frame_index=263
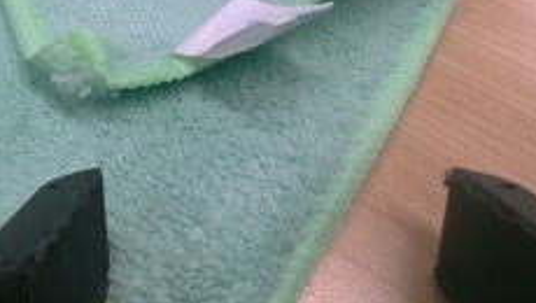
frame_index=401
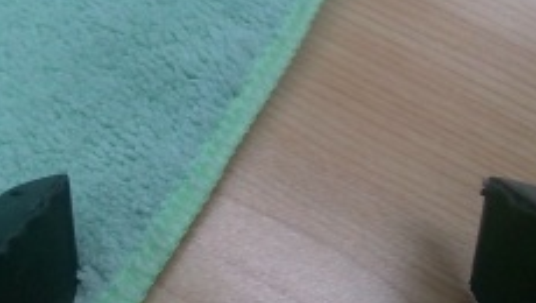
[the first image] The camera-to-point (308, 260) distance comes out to 4 inches.
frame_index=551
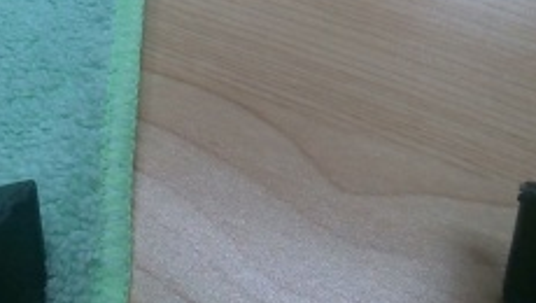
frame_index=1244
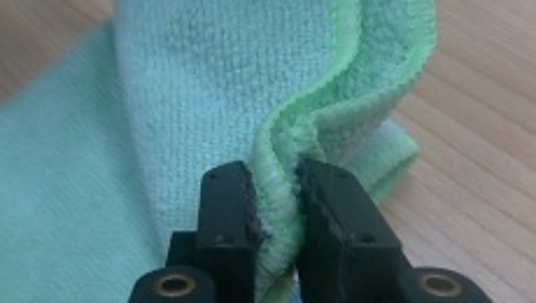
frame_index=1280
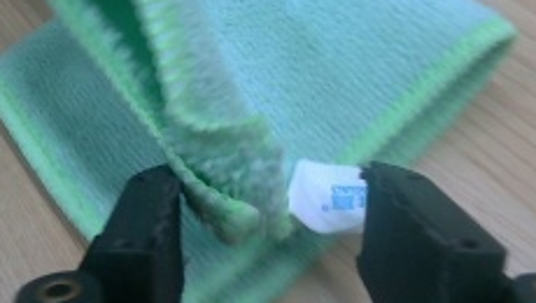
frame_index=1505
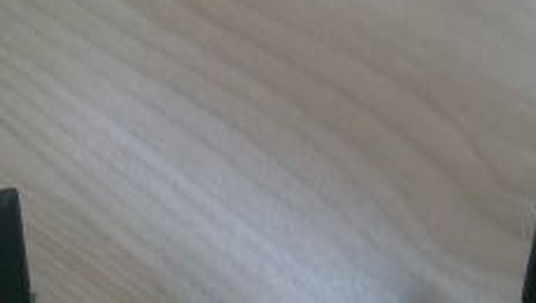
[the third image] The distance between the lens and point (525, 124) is 5 inches.
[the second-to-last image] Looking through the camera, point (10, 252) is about 6 inches away.
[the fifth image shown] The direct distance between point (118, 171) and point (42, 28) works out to 3 inches.
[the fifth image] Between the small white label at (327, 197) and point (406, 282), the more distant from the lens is the small white label at (327, 197).
